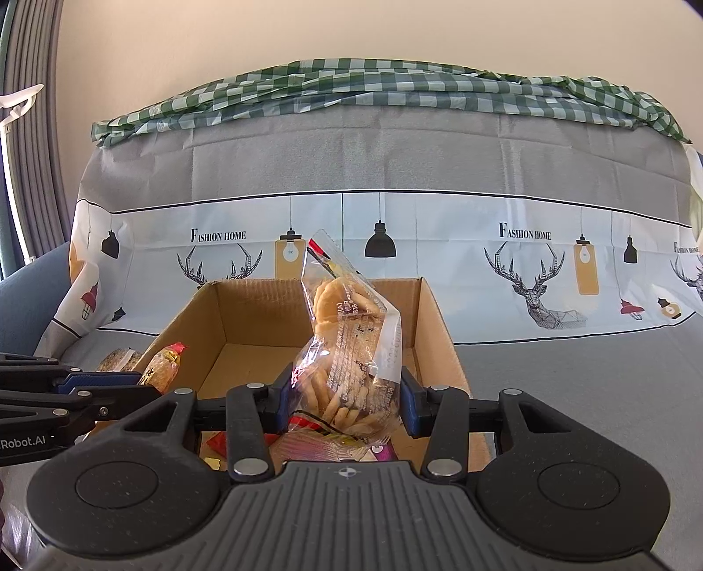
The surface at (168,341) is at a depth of 30 cm.
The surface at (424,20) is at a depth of 58 cm.
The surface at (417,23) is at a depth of 58 cm.
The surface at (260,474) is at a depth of 6 cm.
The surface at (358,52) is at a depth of 63 cm.
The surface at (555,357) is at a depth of 42 cm.
